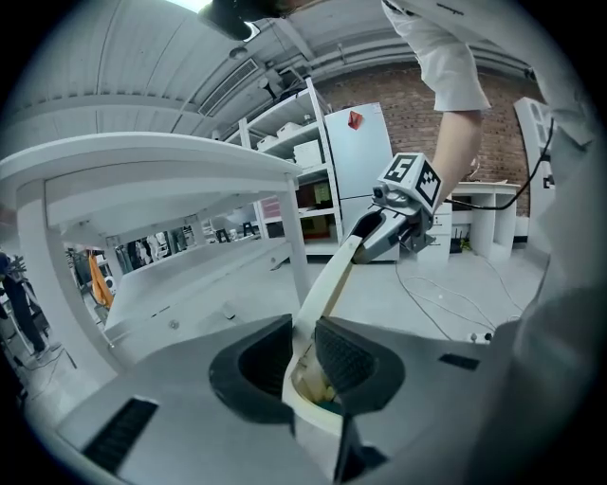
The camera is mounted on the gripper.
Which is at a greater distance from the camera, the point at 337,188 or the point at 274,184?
the point at 337,188
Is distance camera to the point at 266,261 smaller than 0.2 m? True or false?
false
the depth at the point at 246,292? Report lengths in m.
1.320 m
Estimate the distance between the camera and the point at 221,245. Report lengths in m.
0.553 m
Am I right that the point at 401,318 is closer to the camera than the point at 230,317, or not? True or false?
true
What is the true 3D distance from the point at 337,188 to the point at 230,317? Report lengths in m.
1.458 m
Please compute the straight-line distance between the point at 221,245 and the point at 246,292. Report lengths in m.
0.923 m
